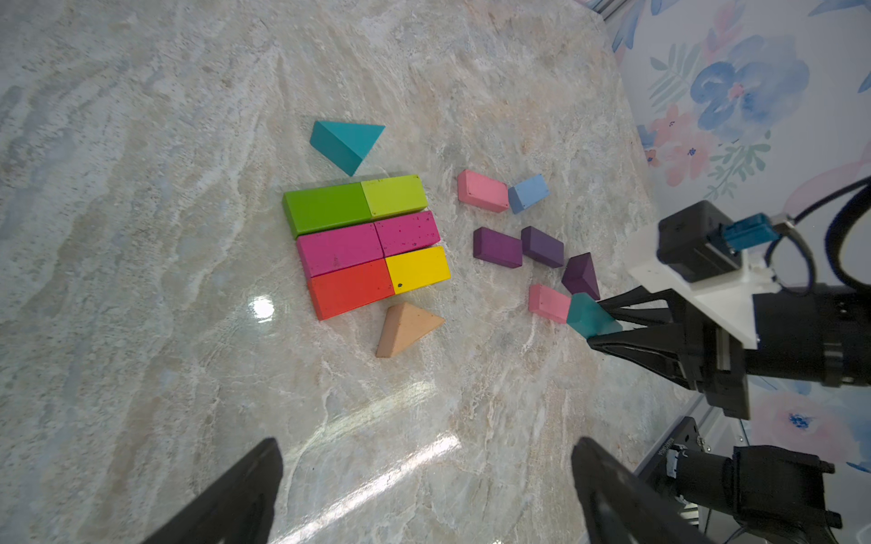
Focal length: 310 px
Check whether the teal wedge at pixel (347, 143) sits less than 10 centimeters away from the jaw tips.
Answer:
no
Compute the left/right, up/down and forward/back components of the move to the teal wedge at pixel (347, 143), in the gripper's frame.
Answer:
2.5 inches to the left; 2.6 inches up; 7.5 inches forward
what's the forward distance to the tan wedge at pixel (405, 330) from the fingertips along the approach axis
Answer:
~5.0 inches
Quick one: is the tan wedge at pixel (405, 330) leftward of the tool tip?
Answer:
yes
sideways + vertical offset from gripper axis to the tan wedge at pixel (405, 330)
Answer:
0.7 inches to the left; 2.0 inches down
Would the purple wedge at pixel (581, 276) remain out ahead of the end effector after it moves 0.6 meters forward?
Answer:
no
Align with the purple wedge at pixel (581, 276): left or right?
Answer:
right
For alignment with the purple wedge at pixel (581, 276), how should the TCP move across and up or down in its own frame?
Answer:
7.3 inches to the right; 3.1 inches down
